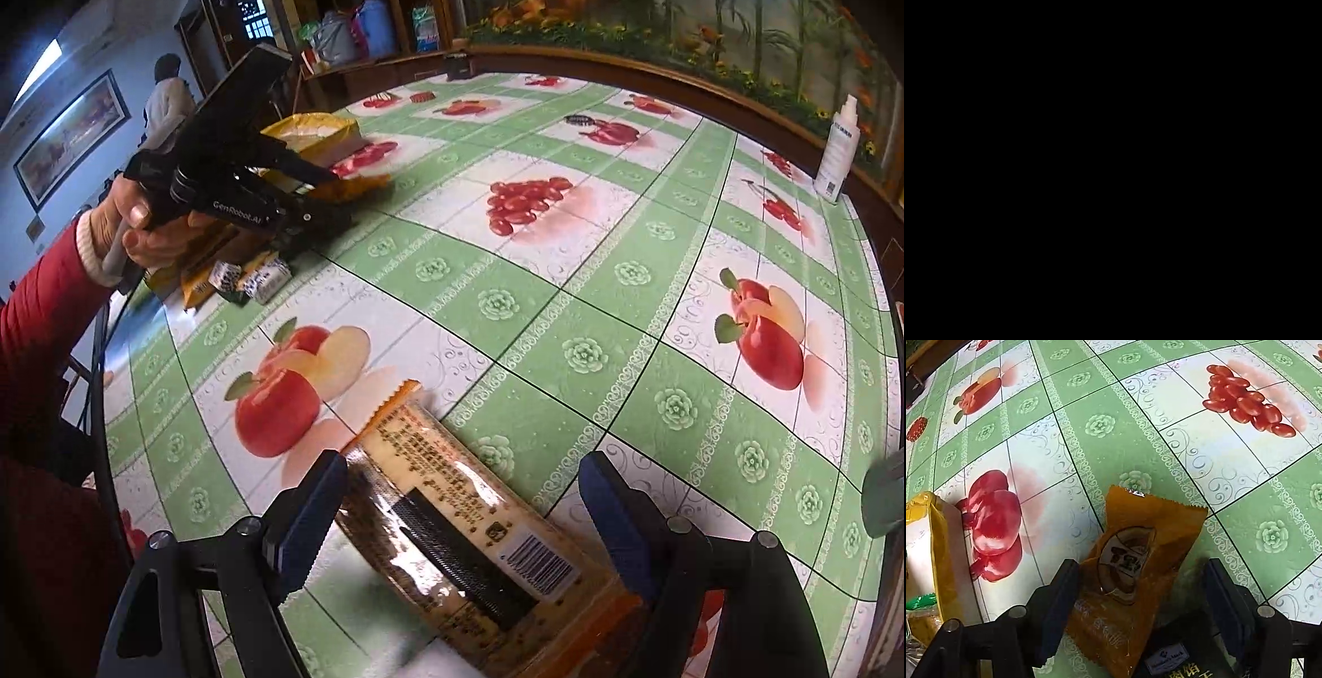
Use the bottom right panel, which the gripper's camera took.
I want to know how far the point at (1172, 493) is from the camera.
It's 0.140m away.
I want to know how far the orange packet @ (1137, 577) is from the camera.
It's 0.114m away.
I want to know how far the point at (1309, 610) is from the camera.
It's 0.095m away.
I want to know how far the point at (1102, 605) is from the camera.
It's 0.116m away.
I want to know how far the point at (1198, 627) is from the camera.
It's 0.106m away.
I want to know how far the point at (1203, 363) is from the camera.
It's 0.180m away.
